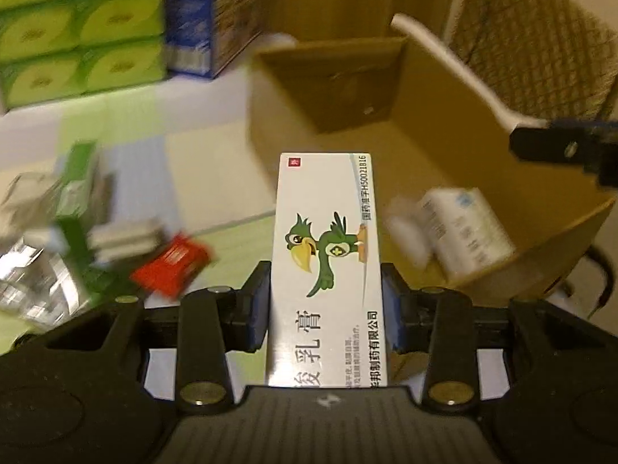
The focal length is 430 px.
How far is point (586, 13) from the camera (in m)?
0.66
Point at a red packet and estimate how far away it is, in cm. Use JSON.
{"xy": [167, 275], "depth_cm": 33.0}
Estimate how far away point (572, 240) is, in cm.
29.3
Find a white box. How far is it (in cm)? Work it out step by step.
Position in the image: (325, 285)
Opposite edges: (272, 270), (379, 270)
Span in pixels = 379 - 272 = 107 px
Actual span ≈ 3.6 cm
Depth = focal length · actual span / span in pixels = 430 · 3.6 / 107 = 14.5 cm
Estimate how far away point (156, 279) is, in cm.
32.7
